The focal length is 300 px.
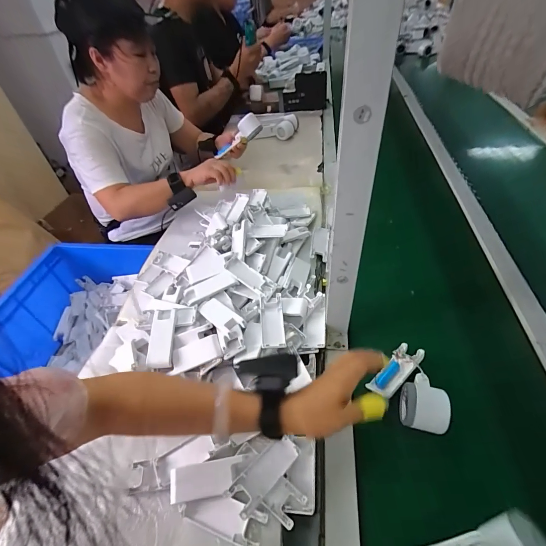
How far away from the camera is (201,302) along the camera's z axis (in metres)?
0.56

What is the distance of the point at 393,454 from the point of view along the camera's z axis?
41.1 cm

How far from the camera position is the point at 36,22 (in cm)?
76.4

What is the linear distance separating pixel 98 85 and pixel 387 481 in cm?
111.0

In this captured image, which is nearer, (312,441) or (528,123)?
(312,441)

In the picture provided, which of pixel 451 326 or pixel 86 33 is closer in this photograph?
pixel 451 326

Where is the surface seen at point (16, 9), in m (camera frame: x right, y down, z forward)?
(-0.640, -0.658, 0.758)

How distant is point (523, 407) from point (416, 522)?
0.868ft

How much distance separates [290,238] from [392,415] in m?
0.40

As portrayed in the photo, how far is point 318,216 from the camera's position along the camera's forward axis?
0.75 meters

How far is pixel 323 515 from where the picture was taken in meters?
0.38

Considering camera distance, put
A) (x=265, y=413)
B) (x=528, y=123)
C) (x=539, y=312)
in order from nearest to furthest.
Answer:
(x=265, y=413) → (x=539, y=312) → (x=528, y=123)

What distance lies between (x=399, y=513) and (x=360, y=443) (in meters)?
0.08

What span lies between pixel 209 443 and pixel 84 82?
0.98m

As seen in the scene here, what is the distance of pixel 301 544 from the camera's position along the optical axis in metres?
0.36

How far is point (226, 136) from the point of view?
37.39 inches

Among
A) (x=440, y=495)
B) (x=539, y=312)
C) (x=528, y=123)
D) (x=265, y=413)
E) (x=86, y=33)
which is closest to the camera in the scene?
(x=265, y=413)

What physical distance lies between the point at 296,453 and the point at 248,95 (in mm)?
1461

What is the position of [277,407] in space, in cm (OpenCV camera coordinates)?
(0.5, 14.2, 32.2)

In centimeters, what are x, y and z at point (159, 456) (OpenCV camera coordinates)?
(-15.7, 25.4, 42.1)

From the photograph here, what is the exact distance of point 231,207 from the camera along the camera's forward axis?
71.6 cm

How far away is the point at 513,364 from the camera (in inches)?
19.66
